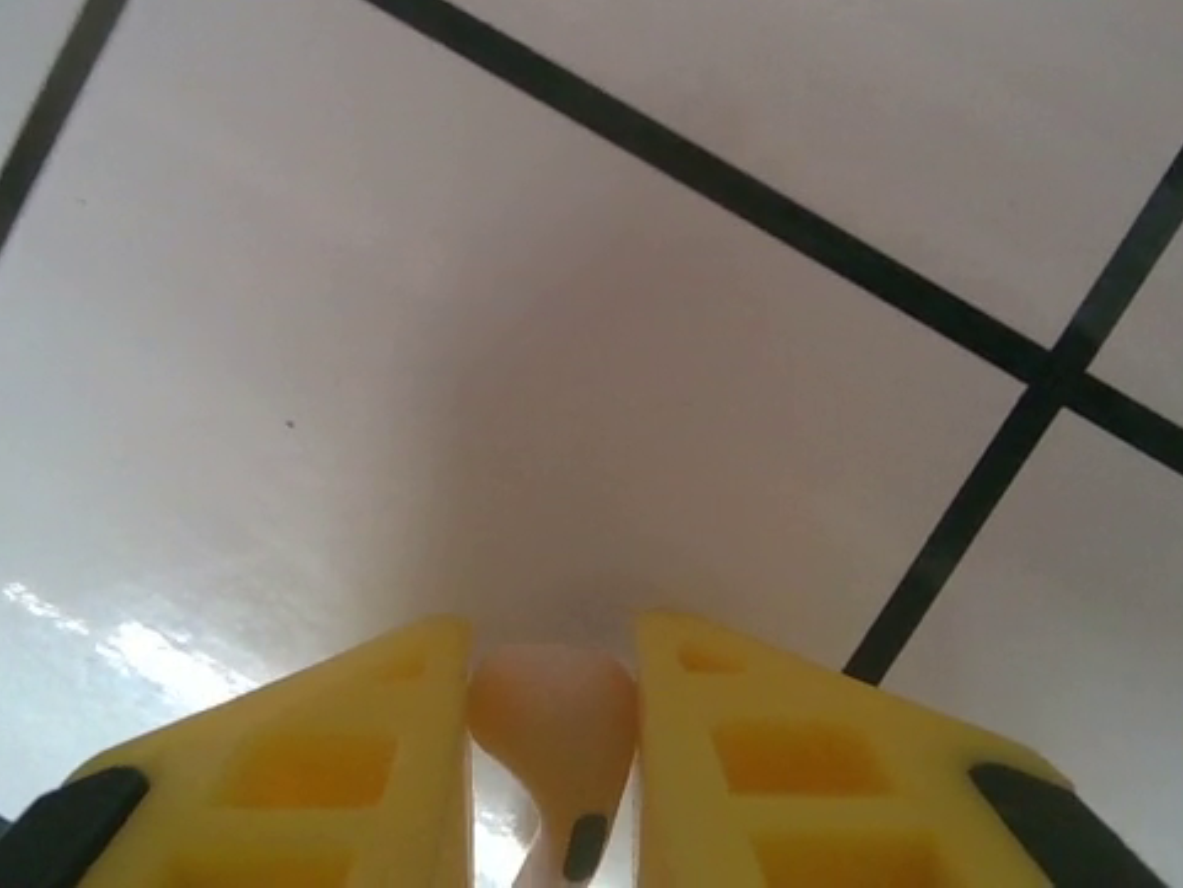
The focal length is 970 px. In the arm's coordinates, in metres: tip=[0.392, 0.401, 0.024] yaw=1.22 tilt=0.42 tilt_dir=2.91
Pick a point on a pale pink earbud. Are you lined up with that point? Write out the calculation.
Pale pink earbud: at (552, 741)
Where the gripper would land: (552, 666)
Gap right in the image ≈ 0.000 m
Gap up in the image ≈ -0.005 m
Image right, in the arm's axes = (cos(yaw), sin(yaw)) = (cos(1.22), sin(1.22)) = (0.344, 0.939)
Image up, in the arm's axes = (-sin(yaw), cos(yaw)) = (-0.939, 0.344)
Move = gap right * image right + gap up * image up = 0.000 * (0.344, 0.939) + (-0.005) * (-0.939, 0.344) = (0.005, -0.002) m
New position = tip + move = (0.392, 0.401) + (0.005, -0.002) = (0.397, 0.399) m
Length of the move = sqrt(0.005^2 + (-0.002)^2) = 0.005 m
Lined up (within 0.02 m)? 0.005 < 0.02, so yes
